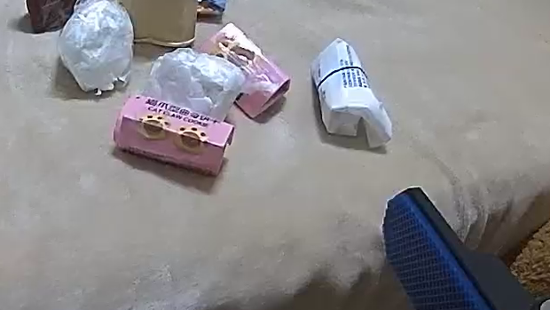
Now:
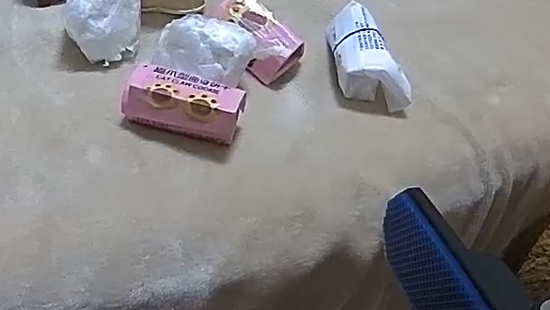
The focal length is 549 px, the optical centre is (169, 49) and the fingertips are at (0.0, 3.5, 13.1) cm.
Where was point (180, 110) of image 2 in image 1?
[171, 141]
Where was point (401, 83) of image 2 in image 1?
[382, 121]
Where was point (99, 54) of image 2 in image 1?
[93, 83]
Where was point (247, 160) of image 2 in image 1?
[233, 190]
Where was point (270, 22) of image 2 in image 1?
[258, 58]
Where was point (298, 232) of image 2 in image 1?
[282, 260]
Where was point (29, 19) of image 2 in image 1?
[24, 45]
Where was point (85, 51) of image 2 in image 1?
[79, 80]
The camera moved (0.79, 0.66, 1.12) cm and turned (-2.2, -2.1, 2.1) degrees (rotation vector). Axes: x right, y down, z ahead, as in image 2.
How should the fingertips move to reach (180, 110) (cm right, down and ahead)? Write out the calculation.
Match in image 1: (171, 141)
Lens distortion: small
With the camera's turn undone = (171, 141) rotated by (2.2, 2.1, -2.1) degrees = (194, 119)
Shift in x = 194 − 180 = 14 px
Pixels from centre = 194 − 169 = 25 px
Depth = (focal length × move right − pixels from centre × move ahead) / shift = (549 × 0.79 − 25 × 1.12) / 14 = (433.71 − 28) / 14 = 405.71 / 14 = 29.0 cm
Right of the camera = (x − centre x) × depth / focal length = (180 − 169) × 29.0 / 549 = 0.6 cm
Down from the camera = (y − centre y) × depth / focal length = (110 − 49) × 29.0 / 549 = 3.2 cm
Offset = (right, down, depth) − fingertips = (0.6, 3.2, 29.0) − (0.0, 3.5, 13.1) = (0.6, -0.3, 15.9) cm
Between the fingers? no
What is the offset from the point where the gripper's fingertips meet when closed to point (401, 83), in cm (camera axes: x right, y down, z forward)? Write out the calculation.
Match in image 1: (382, 121)
Lens distortion: too large to triangulate
Depth by eye ≈ 33.2 cm
Right of the camera ≈ 15.0 cm
Down from the camera ≈ 2.2 cm
Offset = (right, down, depth) − fingertips = (15.0, 2.2, 33.2) − (0.0, 3.5, 13.1) = (15.0, -1.3, 20.1) cm
Between the fingers? no
